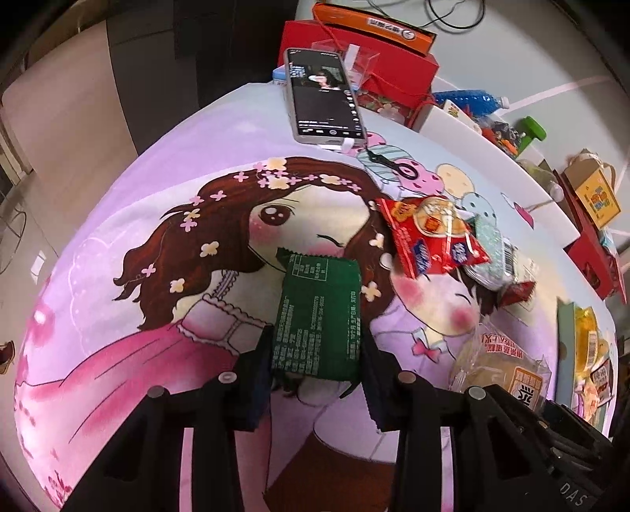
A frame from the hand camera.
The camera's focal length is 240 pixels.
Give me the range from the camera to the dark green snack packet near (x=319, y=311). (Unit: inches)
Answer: ~4.4 in
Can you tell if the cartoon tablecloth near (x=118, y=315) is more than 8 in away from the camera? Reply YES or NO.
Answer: NO
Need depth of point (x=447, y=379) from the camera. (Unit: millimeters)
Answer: ~142 mm
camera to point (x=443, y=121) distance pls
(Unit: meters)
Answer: ~0.279 m
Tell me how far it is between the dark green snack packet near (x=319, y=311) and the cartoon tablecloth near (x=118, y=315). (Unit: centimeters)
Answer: ~13.2 cm
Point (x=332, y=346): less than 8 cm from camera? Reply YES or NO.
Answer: NO
